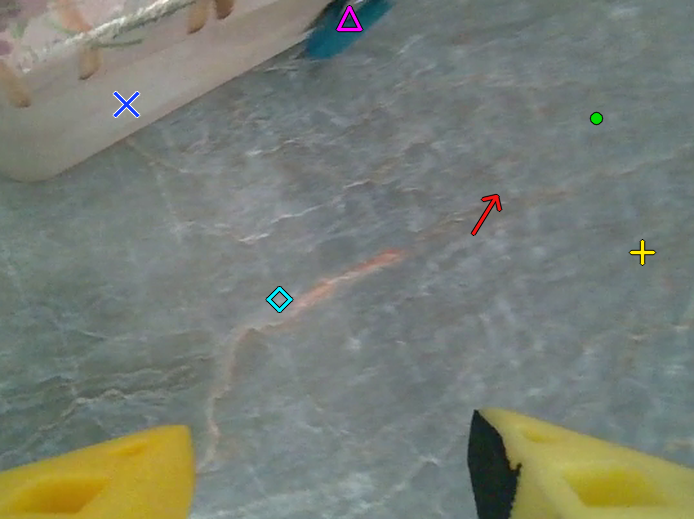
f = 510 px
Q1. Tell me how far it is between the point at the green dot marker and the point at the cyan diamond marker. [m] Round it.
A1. 0.21 metres

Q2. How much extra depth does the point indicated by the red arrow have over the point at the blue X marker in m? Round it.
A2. 0.11 metres

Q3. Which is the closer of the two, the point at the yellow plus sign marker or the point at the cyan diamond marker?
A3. the point at the cyan diamond marker

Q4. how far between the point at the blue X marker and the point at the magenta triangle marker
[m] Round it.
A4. 0.08 metres

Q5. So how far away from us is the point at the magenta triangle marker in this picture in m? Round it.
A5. 0.16 metres

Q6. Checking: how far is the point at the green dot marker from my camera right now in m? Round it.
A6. 0.28 metres

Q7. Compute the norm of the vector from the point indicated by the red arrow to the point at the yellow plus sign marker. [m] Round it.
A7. 0.11 metres

